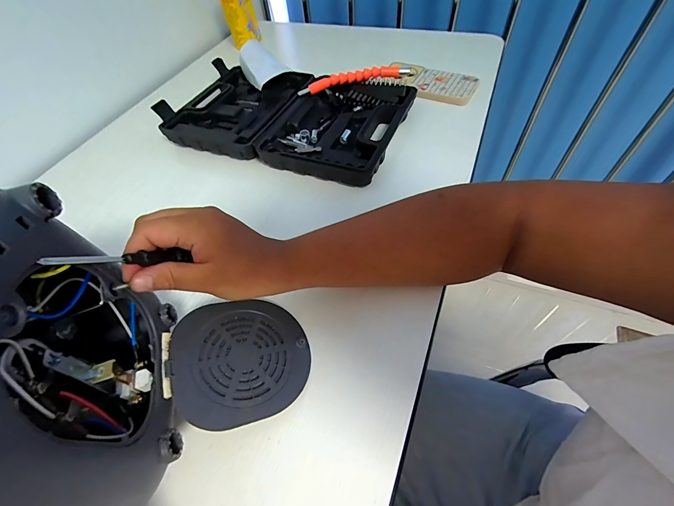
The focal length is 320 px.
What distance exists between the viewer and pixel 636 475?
17.9 cm

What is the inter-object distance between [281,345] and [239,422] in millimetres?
67

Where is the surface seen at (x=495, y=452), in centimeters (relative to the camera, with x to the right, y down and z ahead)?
(18.3, 23.0, 36.5)

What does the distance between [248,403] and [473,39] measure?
2.583 feet

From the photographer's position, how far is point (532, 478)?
33.2 centimetres

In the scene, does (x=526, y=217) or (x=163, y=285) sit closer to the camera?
(x=163, y=285)

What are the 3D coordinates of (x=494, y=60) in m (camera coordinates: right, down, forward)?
(0.353, -0.430, 0.710)

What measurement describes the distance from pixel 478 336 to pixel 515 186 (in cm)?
69.5

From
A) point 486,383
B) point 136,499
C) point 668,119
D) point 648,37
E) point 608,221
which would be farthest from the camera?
point 668,119

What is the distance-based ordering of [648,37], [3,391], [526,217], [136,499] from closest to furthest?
[3,391] → [136,499] → [526,217] → [648,37]

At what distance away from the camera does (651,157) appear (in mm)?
810

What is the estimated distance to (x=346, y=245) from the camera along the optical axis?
264 millimetres

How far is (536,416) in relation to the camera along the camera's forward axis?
37.9cm

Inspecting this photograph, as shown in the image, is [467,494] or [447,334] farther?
[447,334]

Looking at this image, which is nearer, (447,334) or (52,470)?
(52,470)

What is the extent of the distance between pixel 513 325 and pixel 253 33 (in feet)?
3.101

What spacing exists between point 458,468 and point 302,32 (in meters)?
0.975

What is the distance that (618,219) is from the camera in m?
0.216

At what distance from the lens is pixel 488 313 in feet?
2.818

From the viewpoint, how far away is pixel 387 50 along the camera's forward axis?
0.794 m

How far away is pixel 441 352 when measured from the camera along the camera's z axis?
2.901ft

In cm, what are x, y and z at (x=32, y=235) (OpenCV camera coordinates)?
(-15.7, -0.9, 16.3)

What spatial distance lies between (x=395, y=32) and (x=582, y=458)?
0.810 m
